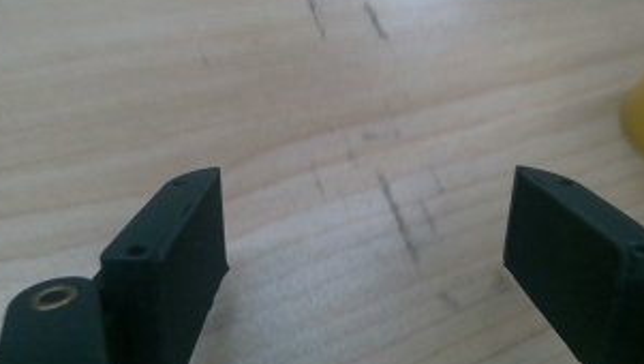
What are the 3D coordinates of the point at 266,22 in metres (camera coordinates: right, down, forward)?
(-0.020, -0.058, 0.166)

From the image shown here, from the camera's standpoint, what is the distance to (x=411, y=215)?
0.136 meters

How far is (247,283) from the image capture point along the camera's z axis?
12.3cm

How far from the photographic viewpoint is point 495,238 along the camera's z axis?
13.5cm

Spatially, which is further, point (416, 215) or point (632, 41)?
point (632, 41)

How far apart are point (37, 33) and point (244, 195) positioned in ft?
0.307

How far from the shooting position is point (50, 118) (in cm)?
13.9

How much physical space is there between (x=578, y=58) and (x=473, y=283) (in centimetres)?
10.3

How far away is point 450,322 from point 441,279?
0.011m

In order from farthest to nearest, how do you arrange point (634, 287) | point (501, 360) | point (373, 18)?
1. point (373, 18)
2. point (501, 360)
3. point (634, 287)

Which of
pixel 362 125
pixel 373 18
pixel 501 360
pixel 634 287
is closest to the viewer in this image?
pixel 634 287

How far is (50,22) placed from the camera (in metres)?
0.157

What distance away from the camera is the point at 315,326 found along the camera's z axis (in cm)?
11.9

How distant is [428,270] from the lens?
129 millimetres

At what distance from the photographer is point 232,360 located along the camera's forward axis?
0.372ft

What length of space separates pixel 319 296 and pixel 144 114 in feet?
0.255

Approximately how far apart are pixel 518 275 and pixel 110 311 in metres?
0.096

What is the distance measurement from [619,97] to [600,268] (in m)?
0.120

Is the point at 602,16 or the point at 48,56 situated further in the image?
the point at 602,16

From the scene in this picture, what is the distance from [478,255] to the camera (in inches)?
5.21

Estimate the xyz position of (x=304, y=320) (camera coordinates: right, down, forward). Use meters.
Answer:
(-0.004, 0.035, 0.120)

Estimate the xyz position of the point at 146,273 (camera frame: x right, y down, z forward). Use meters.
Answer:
(-0.025, 0.013, 0.066)

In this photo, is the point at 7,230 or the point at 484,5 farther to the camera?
the point at 484,5
